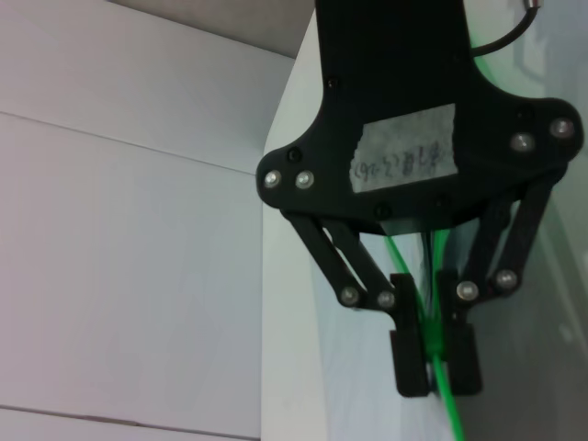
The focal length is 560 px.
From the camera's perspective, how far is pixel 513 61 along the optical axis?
25.0cm

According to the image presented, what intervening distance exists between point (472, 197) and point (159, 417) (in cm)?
48.6

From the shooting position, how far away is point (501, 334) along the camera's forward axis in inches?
9.07

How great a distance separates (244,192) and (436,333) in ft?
2.055

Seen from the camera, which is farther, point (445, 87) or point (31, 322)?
point (31, 322)

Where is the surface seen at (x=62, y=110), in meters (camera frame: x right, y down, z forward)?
(-0.302, -0.151, 0.759)

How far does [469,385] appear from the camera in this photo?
5.82 inches

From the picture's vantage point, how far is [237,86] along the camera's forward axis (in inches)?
35.20

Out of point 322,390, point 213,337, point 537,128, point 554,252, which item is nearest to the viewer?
point 537,128

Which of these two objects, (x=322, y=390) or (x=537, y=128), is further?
(x=322, y=390)

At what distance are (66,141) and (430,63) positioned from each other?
0.664m

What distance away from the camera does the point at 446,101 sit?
152 mm

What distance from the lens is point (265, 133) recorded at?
84.9cm

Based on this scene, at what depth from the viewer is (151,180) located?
0.734 m

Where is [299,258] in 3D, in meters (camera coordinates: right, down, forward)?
(0.011, 0.036, 0.563)

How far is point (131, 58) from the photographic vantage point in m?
0.861

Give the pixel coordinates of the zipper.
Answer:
(449,408)

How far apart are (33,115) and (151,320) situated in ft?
1.091
